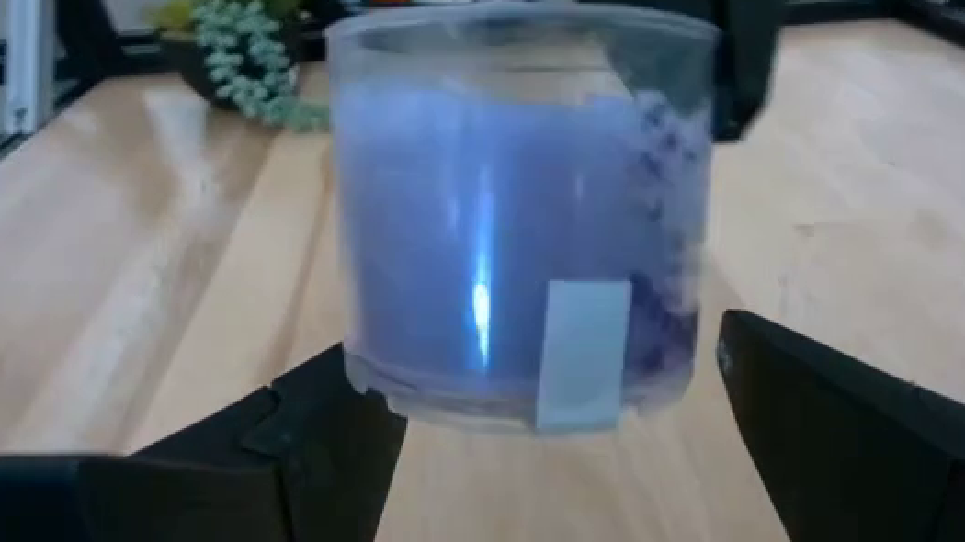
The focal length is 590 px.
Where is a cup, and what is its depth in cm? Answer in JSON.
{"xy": [522, 230], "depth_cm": 6.3}
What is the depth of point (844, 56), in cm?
49.3
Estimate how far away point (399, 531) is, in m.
0.176
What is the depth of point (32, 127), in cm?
42.7
